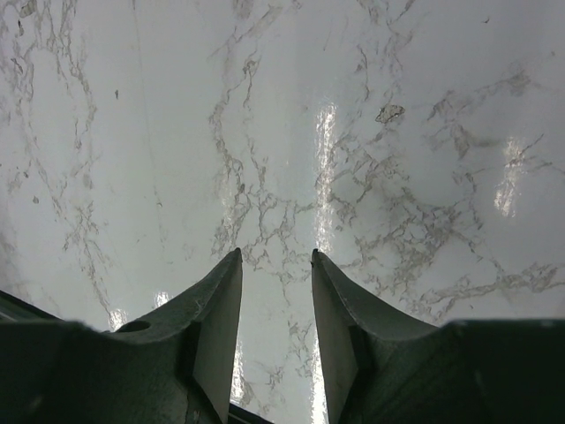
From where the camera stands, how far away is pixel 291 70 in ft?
0.580

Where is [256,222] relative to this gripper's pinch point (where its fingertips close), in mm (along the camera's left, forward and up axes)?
(13, 65, 15)

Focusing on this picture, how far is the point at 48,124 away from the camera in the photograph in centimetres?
28.9

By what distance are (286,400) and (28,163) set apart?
0.310m

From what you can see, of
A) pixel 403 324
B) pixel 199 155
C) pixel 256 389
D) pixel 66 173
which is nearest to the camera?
pixel 403 324

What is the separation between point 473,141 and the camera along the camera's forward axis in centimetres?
14.8

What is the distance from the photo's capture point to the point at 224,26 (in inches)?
7.38

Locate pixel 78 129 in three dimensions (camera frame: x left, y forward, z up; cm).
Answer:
(16.1, 27.2, 6.6)

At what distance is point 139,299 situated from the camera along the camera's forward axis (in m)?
0.297

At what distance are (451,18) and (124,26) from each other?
0.193 metres

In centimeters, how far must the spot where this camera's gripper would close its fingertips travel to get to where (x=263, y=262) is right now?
7.3

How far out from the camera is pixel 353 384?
0.215ft

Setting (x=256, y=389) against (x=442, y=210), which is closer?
(x=442, y=210)

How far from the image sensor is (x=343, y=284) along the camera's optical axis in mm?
103

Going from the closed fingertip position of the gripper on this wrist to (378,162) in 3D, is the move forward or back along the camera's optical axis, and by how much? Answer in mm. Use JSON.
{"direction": "forward", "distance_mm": 20}

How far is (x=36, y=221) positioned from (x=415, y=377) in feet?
1.310

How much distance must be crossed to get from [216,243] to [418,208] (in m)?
0.132

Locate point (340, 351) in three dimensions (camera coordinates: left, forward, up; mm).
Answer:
(-14, 79, -32)

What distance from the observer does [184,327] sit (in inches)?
2.82

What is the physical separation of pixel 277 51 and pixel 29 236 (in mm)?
339

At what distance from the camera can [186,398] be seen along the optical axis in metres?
0.066

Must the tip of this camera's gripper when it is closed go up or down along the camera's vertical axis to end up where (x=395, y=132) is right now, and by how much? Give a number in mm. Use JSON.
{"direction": "up", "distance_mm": 59}

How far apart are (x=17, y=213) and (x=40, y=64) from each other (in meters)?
0.171

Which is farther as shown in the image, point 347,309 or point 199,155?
point 199,155

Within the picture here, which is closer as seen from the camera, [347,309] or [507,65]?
[347,309]

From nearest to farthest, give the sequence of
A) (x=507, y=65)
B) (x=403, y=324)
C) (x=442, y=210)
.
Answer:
(x=403, y=324)
(x=507, y=65)
(x=442, y=210)

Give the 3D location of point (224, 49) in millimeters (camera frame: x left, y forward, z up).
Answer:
(31, 191, 91)
